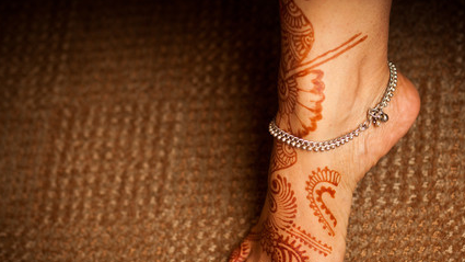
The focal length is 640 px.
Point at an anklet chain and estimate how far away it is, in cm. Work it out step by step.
Position in the image: (349, 136)
Edge pixels: (292, 146), (396, 87)
Span in pixels = √((396 - 292)² + (146 - 87)²) = 120 px
Actual span ≈ 9.0 cm
Depth = focal length · actual span / span in pixels = 640 · 9.0 / 120 = 48.0 cm
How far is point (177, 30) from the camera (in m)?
0.636
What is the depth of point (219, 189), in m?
0.572
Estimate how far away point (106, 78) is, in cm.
62.7
